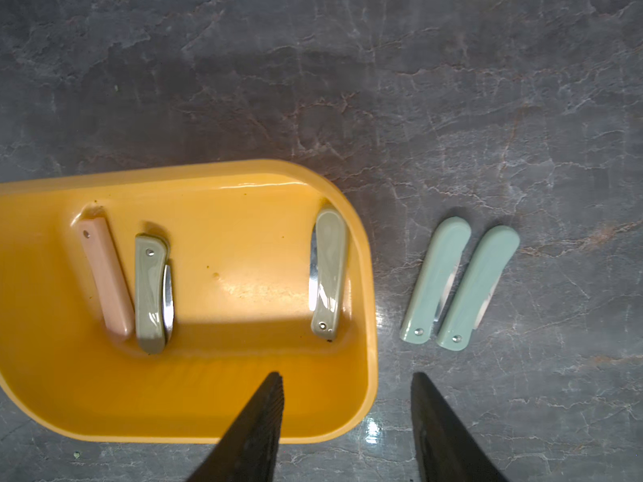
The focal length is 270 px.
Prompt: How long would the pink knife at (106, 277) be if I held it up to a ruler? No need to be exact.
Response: 4 inches.

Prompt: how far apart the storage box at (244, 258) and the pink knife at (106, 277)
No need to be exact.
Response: 4 inches.

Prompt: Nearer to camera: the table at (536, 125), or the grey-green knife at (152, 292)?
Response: The table.

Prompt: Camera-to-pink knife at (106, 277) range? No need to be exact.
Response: 8 inches.

